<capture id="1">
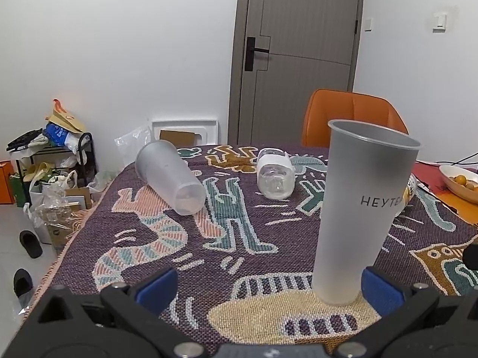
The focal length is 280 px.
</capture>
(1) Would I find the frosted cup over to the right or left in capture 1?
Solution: right
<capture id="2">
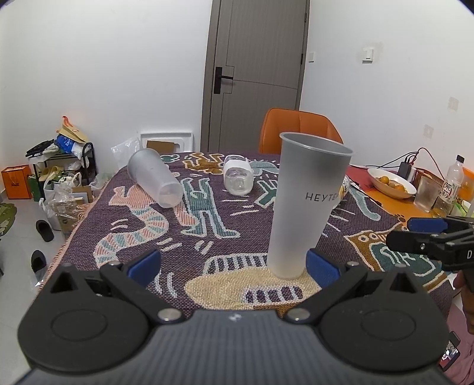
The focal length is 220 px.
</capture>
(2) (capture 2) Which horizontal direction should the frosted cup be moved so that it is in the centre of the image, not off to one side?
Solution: left
